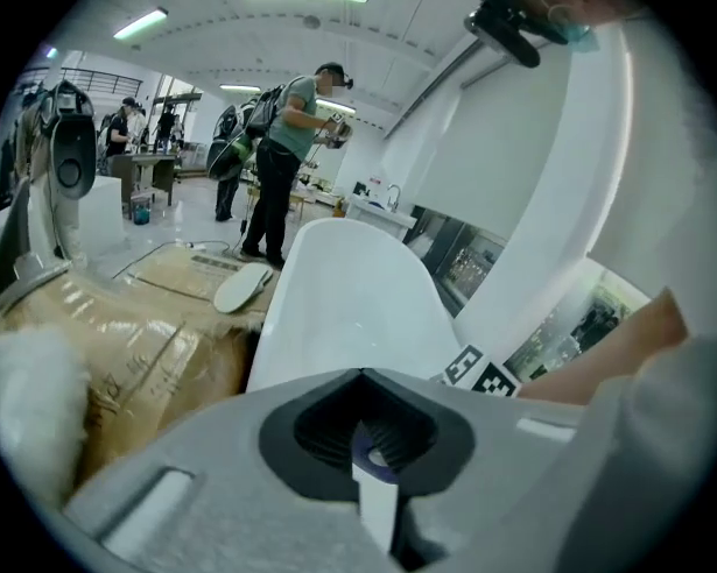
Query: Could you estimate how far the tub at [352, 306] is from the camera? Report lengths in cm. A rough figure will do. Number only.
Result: 105
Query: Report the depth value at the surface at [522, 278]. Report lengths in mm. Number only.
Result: 455
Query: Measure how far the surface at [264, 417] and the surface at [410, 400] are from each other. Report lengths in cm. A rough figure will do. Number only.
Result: 6
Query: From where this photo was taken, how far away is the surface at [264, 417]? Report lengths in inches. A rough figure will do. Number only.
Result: 2
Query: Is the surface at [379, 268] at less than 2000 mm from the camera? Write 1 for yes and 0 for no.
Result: 1
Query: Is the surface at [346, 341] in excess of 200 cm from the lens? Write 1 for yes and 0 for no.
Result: 0
